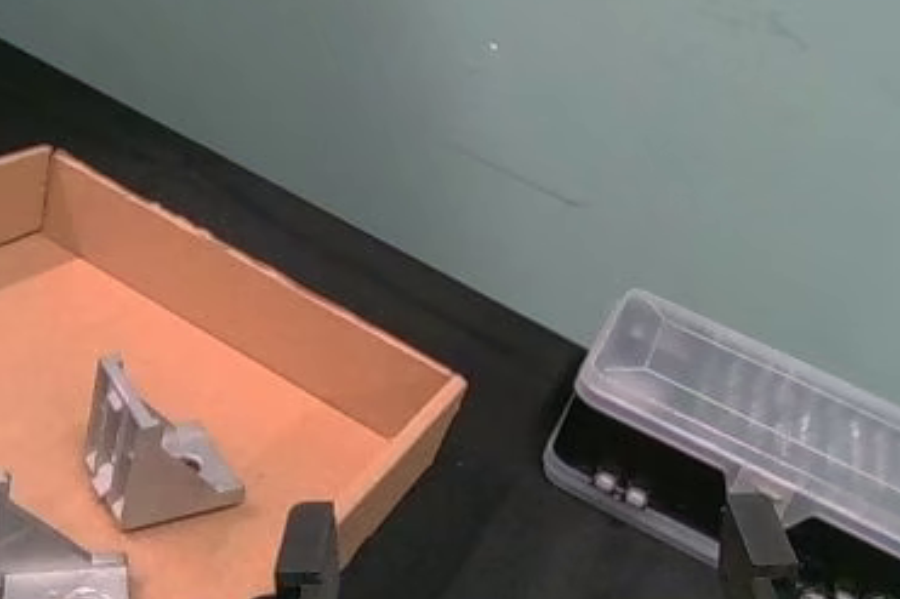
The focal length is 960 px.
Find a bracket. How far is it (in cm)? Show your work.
Location: (156, 471)
Opposite edges: (94, 381), (189, 516)
Apparent size = √((189 − 94)² + (516 − 381)²) = 165 px
Actual size ≈ 5.0 cm
Depth = focal length × actual size ÷ apparent size = 960 × 5.0 ÷ 165 = 29.1 cm
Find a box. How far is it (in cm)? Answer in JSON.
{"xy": [690, 411], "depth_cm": 35.1}
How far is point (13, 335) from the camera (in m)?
0.34
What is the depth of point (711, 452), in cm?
33.8
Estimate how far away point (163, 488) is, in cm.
28.0
